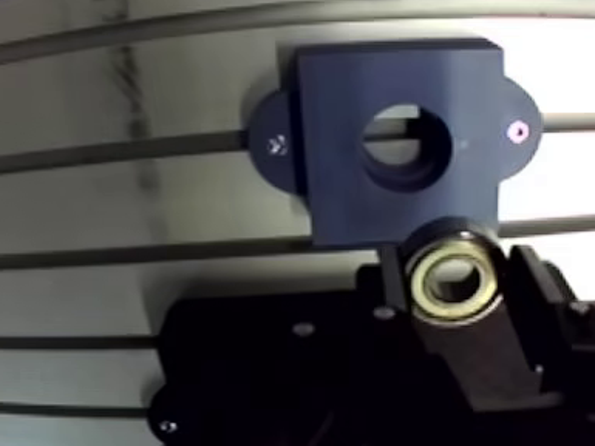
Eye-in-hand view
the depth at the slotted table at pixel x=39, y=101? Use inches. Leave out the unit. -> 9.2
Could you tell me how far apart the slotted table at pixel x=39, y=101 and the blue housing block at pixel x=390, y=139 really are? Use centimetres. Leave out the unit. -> 15.0
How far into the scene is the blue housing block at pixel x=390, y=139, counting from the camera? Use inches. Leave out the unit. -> 9.4
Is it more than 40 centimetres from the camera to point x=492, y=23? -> No.
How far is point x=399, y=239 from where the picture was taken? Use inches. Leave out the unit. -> 9.1
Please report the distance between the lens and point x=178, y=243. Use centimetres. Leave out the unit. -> 26.3
